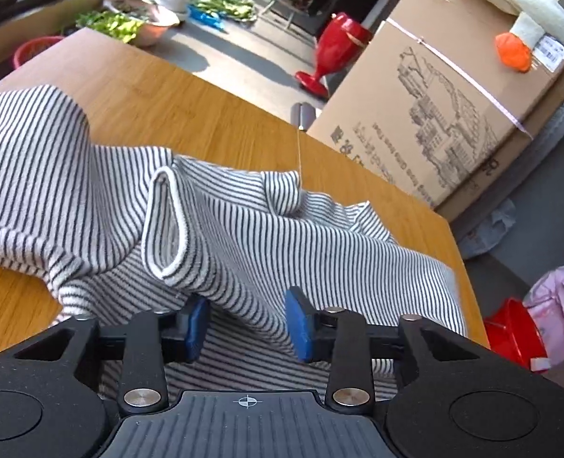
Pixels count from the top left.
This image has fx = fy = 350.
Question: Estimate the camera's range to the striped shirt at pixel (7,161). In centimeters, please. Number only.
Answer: 12.8

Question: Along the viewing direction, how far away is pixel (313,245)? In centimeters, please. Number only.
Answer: 22.6

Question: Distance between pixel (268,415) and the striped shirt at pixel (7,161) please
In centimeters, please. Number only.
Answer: 15.8

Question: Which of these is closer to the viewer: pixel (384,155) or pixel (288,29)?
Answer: pixel (384,155)

